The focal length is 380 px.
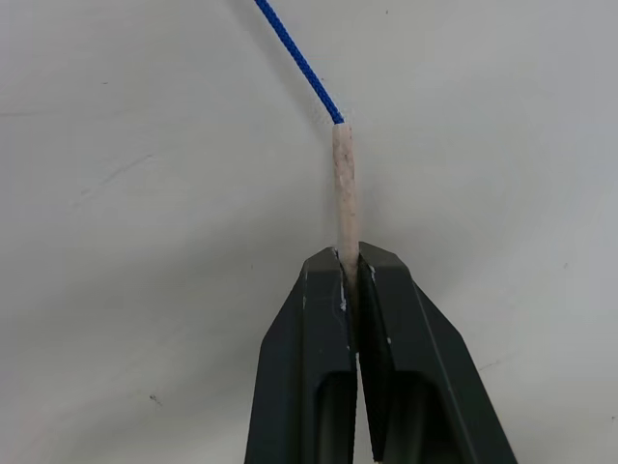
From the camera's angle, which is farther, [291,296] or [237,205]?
[237,205]

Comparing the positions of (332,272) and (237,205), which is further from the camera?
(237,205)

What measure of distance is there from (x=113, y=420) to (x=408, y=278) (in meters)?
0.09

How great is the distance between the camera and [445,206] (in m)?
0.11

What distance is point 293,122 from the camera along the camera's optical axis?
0.10m

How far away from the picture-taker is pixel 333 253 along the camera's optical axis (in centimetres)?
8.5

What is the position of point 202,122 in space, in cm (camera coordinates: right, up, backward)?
(-2.7, 2.7, -9.5)

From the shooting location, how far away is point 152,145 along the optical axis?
95 millimetres

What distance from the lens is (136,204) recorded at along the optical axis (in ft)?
0.32

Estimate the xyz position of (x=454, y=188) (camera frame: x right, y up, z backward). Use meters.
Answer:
(0.041, 0.012, -0.107)

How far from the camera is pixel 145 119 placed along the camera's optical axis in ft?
0.31

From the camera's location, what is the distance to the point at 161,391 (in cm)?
10.7

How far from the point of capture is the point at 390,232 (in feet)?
0.34

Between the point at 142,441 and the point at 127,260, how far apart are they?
0.177ft

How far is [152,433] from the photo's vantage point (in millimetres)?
108

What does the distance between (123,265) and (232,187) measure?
3.5cm

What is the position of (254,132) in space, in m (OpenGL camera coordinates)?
(-0.014, 0.025, -0.097)

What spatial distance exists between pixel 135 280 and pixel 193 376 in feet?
0.11

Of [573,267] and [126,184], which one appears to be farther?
[573,267]

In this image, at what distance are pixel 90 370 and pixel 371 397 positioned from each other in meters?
0.08

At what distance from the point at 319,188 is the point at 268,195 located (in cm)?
1.3
